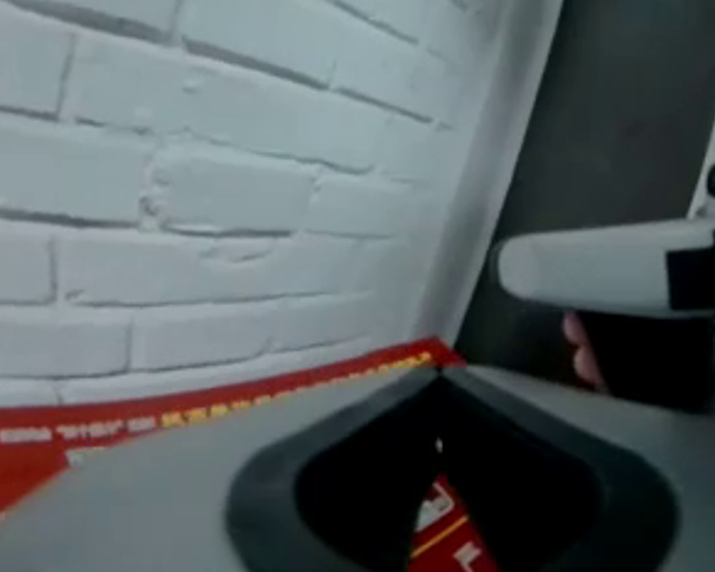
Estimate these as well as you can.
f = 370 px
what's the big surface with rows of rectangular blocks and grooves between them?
a painted brick wall
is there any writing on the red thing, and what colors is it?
yes, it has a line of blurry lettering in white and yellow.
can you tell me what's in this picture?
a gripper's dark-edged jaws are over a red printed item beside a white painted brick wall, with a rounded white object and some fingertips off to the right.
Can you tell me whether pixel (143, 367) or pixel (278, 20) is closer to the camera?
Pixel (278, 20).
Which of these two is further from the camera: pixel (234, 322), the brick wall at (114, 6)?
Probably pixel (234, 322).
